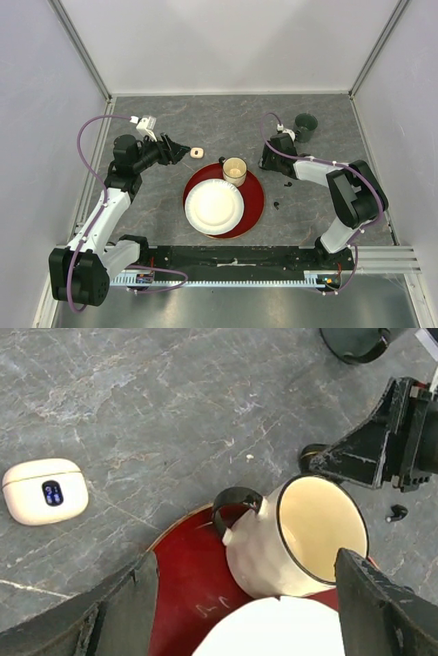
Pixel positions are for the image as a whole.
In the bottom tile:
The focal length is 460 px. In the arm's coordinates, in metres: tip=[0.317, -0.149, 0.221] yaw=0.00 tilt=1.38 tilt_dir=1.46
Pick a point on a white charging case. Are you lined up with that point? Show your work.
White charging case: at (46, 492)
Going straight down, the gripper lands at: (93, 651)
Error right in the picture ≈ -0.053 m
Error up in the picture ≈ 0.095 m
Picture right, in the arm's axes = (cos(yaw), sin(yaw)) = (cos(0.00), sin(0.00)) = (1.000, 0.000)
Picture up, in the arm's axes = (-sin(yaw), cos(yaw)) = (0.000, 1.000)
Move = error right × picture right + error up × picture up = -0.053 × (1.000, 0.000) + 0.095 × (0.000, 1.000) = (-0.053, 0.095) m
New position = tip + move = (0.317, -0.149) + (-0.053, 0.095) = (0.264, -0.054) m
Length of the move = √((-0.053)² + 0.095²) = 0.109 m
Lined up (within 0.02 m)? 0.109 ≥ 0.02, so no
